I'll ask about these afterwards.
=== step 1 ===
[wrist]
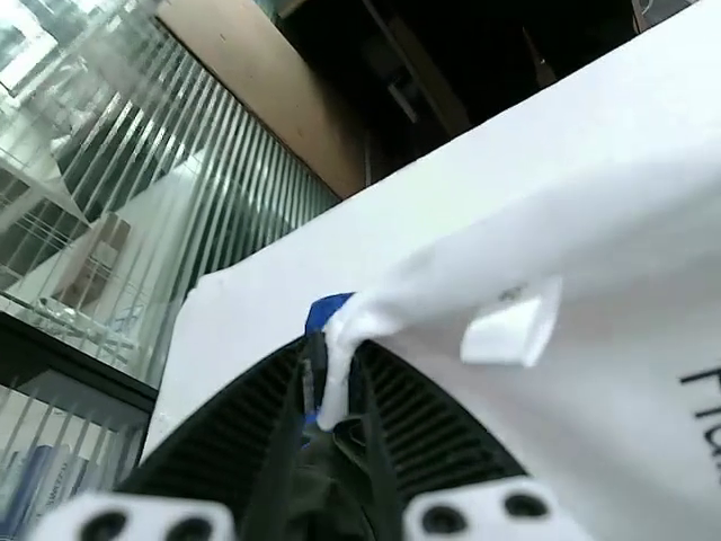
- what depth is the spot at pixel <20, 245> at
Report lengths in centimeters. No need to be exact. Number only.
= 75
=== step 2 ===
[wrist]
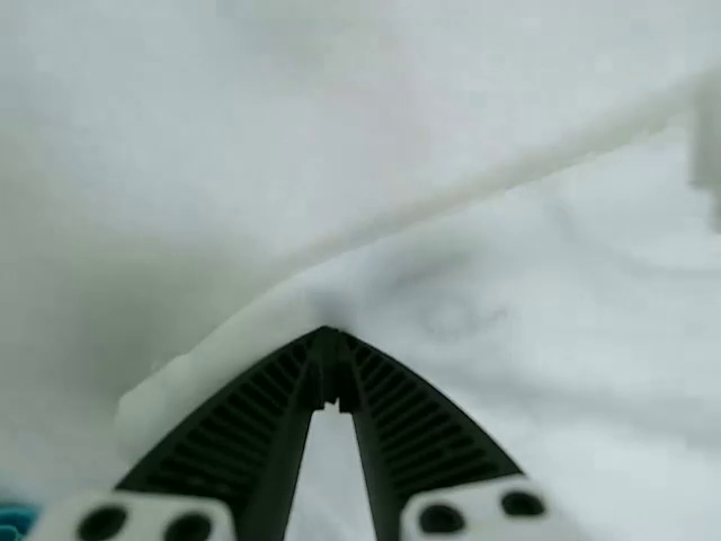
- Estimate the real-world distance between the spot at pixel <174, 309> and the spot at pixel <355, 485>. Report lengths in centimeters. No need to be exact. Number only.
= 7
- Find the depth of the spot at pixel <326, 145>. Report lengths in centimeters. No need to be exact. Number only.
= 10
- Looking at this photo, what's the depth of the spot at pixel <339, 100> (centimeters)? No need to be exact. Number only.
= 10
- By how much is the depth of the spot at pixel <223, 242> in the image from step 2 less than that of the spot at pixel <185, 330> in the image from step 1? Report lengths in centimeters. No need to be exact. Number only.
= 60
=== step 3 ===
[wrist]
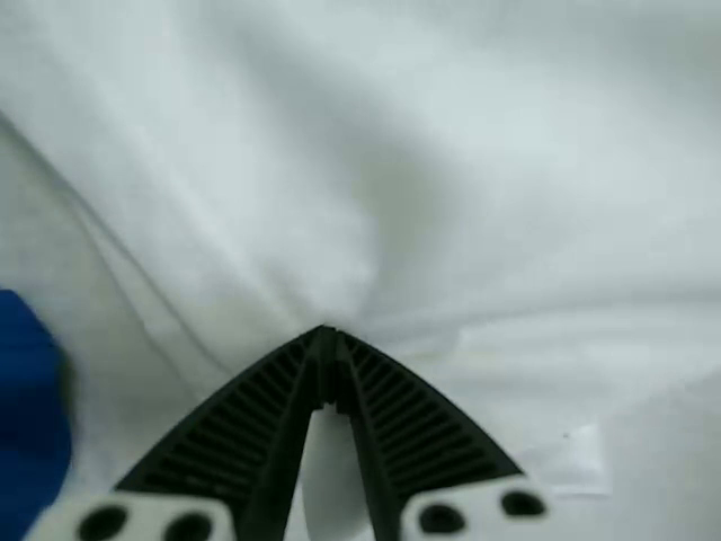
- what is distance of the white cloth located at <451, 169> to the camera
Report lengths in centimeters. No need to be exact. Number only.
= 11
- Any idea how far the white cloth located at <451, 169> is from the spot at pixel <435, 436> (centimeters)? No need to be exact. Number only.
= 5
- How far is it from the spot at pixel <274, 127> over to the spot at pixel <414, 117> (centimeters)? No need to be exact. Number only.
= 3
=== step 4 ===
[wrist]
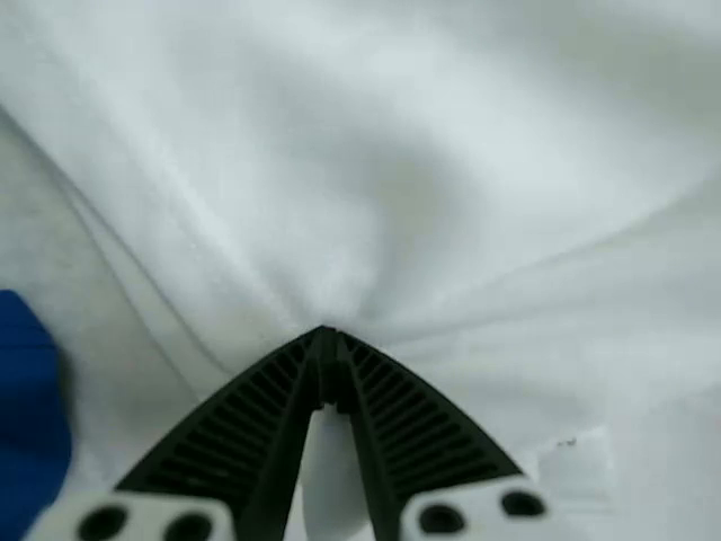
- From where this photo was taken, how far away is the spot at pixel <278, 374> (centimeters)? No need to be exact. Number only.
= 12
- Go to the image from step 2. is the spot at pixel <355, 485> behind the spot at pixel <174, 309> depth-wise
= Yep
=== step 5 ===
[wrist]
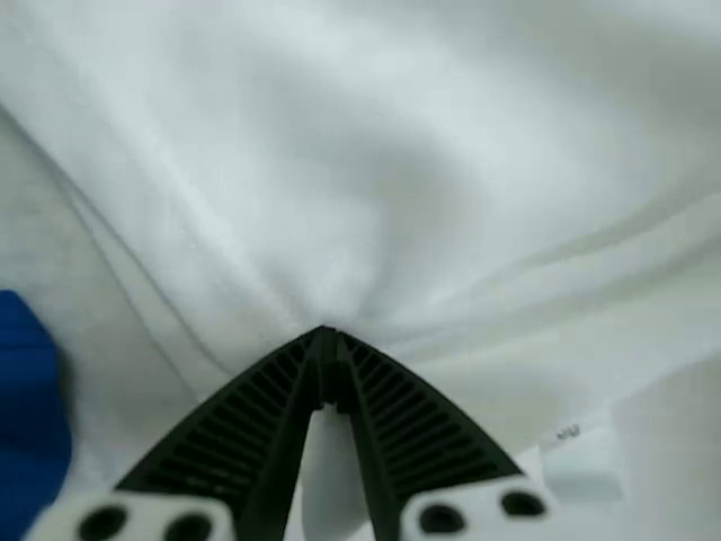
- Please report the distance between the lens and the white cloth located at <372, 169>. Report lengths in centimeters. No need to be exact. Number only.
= 11
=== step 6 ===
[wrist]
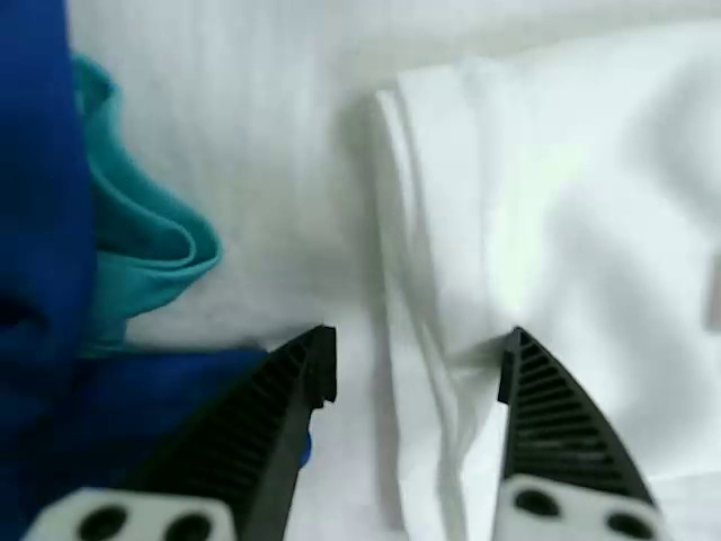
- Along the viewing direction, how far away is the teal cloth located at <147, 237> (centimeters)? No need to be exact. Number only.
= 10
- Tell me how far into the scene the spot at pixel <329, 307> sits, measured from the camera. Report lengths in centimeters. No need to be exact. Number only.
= 12
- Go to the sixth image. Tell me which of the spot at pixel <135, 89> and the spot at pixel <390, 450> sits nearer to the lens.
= spot at pixel <135, 89>
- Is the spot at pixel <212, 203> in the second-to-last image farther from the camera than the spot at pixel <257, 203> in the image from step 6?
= Yep
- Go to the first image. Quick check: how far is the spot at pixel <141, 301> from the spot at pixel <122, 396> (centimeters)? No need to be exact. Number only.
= 25
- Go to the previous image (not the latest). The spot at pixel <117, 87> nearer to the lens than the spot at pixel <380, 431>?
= Nope
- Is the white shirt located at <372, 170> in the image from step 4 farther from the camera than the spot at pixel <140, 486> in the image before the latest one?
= Yep
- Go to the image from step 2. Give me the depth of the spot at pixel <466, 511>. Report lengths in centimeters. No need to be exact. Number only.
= 7
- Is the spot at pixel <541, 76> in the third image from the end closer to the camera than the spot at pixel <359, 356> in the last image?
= Yep
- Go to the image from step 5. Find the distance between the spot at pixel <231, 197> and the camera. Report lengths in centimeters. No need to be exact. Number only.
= 14
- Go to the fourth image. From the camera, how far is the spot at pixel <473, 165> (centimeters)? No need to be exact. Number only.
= 12
